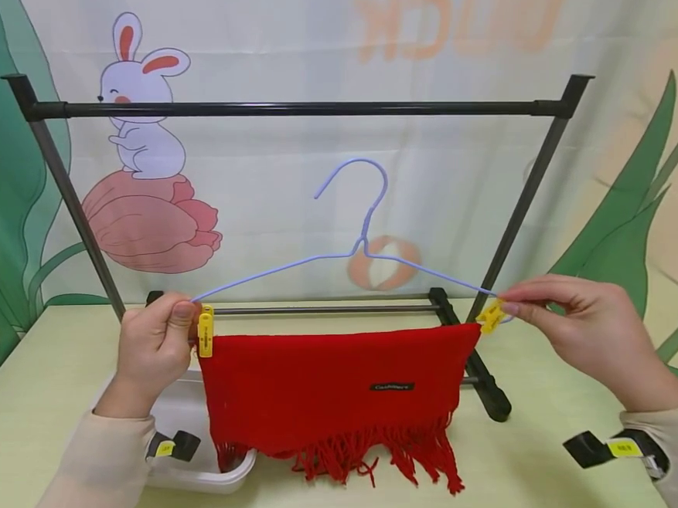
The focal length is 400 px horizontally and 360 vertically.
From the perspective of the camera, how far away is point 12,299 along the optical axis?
666 millimetres

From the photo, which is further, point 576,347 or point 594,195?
point 594,195

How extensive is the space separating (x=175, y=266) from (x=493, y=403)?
0.595m

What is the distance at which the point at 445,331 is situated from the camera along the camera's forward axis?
0.464 metres

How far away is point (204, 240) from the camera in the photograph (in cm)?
70.5

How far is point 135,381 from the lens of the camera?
33.7cm

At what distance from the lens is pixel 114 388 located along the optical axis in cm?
34.7

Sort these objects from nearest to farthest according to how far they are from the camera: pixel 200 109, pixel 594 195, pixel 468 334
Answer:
1. pixel 468 334
2. pixel 200 109
3. pixel 594 195

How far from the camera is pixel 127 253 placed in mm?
709

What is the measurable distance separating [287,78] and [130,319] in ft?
1.359

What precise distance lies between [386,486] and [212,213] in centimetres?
51.6

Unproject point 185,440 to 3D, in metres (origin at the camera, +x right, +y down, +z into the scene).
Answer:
(-0.153, 0.207, 0.381)

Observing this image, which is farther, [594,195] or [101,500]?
[594,195]

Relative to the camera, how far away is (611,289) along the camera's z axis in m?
0.367

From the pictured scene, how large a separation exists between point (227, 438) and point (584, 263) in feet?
2.096

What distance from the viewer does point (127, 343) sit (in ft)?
1.097

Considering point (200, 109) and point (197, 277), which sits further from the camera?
point (197, 277)

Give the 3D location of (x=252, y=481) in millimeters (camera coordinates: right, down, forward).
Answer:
(-107, 316, 483)

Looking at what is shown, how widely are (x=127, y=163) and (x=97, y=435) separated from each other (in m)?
0.455

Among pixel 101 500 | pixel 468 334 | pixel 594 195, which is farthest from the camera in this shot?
pixel 594 195

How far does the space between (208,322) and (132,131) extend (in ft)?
1.282

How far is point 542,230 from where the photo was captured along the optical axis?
29.66 inches

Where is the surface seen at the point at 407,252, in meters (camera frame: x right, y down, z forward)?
(0.129, -0.003, 0.789)
